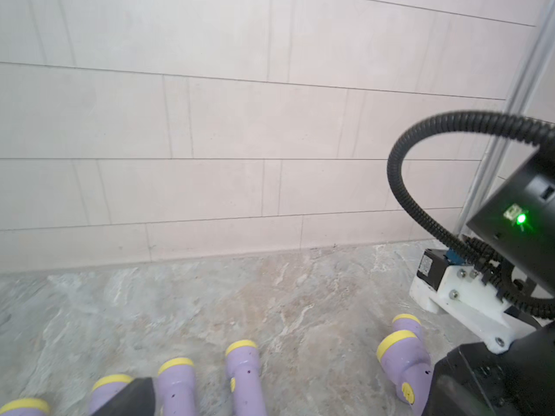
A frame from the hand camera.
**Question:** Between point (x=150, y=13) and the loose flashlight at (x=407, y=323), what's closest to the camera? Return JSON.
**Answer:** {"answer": "loose flashlight at (x=407, y=323)"}

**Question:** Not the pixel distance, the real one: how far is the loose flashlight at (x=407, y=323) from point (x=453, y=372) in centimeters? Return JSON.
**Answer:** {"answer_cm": 20.6}

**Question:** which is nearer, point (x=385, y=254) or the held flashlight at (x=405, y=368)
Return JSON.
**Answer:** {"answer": "held flashlight at (x=405, y=368)"}

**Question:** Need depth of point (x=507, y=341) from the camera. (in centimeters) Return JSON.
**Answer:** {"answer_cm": 18.8}

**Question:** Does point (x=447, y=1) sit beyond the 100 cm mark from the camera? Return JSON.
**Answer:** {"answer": false}

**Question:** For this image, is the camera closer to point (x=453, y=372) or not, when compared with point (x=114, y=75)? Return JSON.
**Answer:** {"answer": true}

